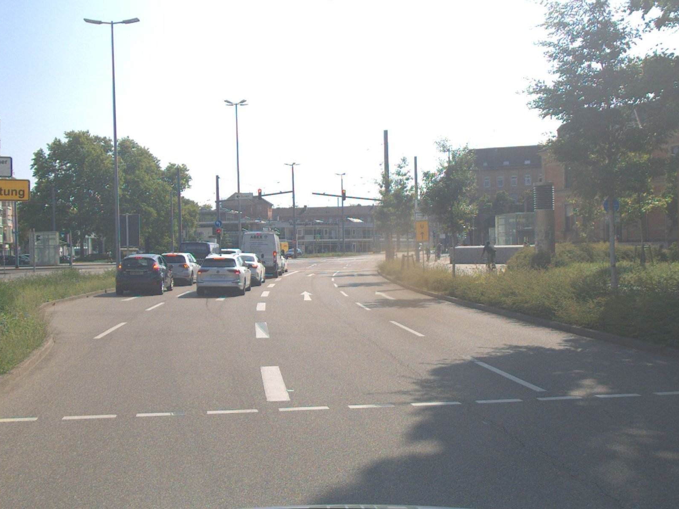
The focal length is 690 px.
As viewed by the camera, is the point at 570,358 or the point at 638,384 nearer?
the point at 638,384

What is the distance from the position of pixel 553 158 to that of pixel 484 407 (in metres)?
8.20

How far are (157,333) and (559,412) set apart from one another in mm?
8310

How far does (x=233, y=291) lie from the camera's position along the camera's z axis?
2673 cm

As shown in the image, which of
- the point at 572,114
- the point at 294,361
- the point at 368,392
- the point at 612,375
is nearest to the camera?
the point at 368,392

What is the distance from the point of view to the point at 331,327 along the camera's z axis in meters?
14.4

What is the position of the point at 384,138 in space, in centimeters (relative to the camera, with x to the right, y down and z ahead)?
(370, -910, 5648)

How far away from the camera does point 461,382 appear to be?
8.24 metres

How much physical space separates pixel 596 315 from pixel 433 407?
23.7 ft

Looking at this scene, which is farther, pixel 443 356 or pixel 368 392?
pixel 443 356

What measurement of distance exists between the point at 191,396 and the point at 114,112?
28.4 meters

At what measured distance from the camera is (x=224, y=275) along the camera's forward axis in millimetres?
24106

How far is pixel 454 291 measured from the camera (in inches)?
907

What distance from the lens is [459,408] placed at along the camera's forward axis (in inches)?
271

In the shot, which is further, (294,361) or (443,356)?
(443,356)

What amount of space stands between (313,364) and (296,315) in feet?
24.7

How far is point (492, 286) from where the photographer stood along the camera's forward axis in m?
18.7

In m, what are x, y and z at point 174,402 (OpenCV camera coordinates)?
(-1.71, 1.46, 7.08)

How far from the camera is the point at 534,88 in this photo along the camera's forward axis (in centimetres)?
1384

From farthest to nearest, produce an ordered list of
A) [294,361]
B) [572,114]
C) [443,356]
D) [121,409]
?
[572,114], [443,356], [294,361], [121,409]

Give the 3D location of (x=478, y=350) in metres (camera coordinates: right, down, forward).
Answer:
(2.20, 1.44, 10.84)

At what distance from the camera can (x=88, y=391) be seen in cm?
754

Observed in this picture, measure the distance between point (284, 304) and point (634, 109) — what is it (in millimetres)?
10816
